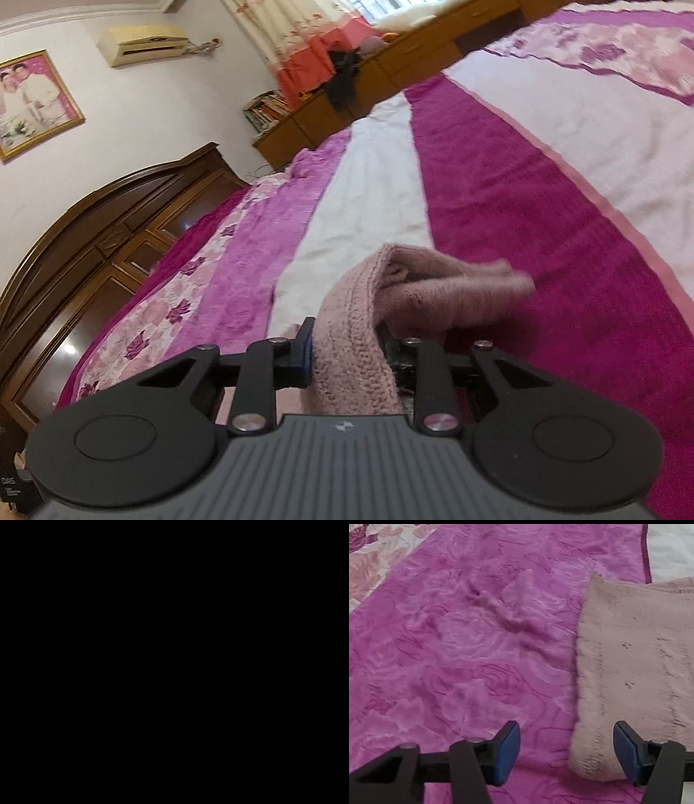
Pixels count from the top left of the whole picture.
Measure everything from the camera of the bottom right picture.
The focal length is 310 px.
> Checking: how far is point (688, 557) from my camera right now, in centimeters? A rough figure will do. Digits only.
35
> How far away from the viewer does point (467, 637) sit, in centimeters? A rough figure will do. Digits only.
32
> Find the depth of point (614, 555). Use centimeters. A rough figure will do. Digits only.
38
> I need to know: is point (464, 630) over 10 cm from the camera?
Yes.
